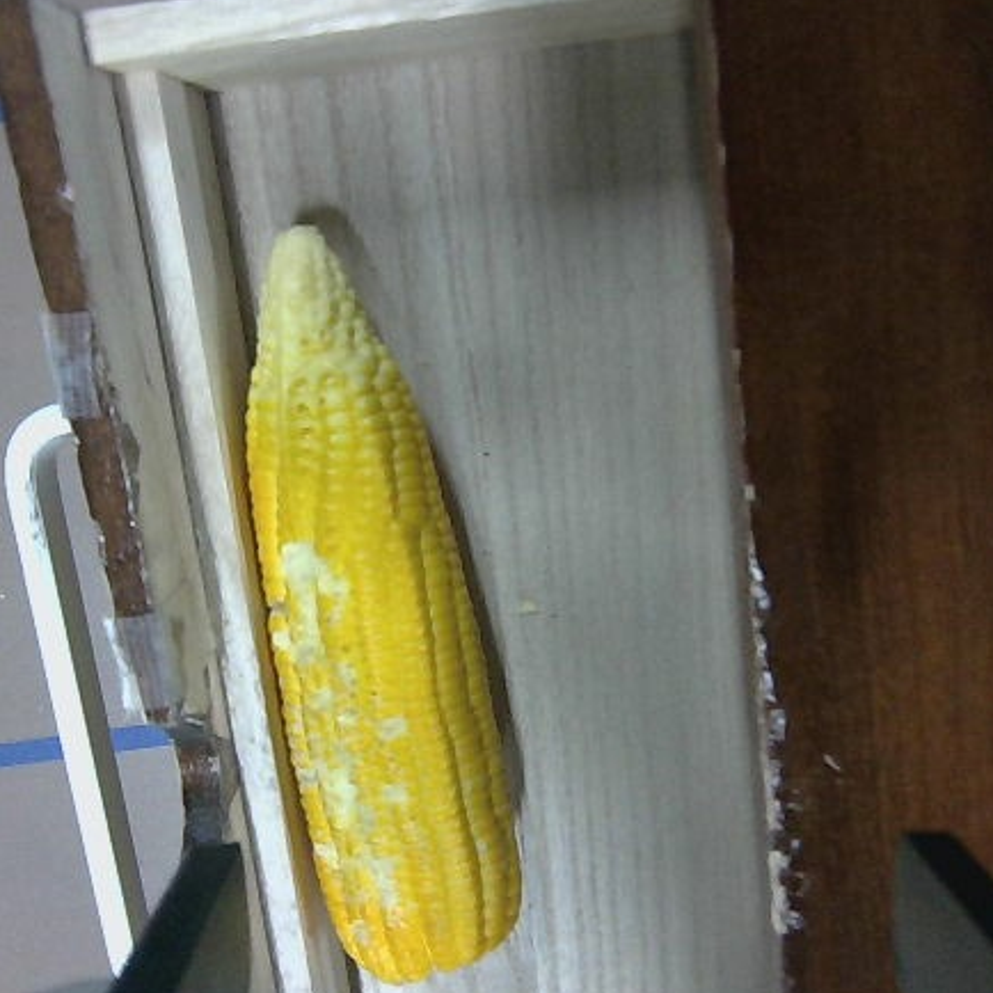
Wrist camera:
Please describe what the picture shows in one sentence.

The picture shows a yellow ear of corn lying inside an open, light-coloured wooden drawer, with the dark tips of a gripper visible at the lower edges.

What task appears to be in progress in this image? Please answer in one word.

Manipulation

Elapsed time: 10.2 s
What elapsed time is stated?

10.2 seconds

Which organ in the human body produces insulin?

The pancreas

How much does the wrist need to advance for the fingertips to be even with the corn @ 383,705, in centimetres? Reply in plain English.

9.6 cm ahead.

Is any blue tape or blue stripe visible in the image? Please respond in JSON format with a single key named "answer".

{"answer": "yes"}

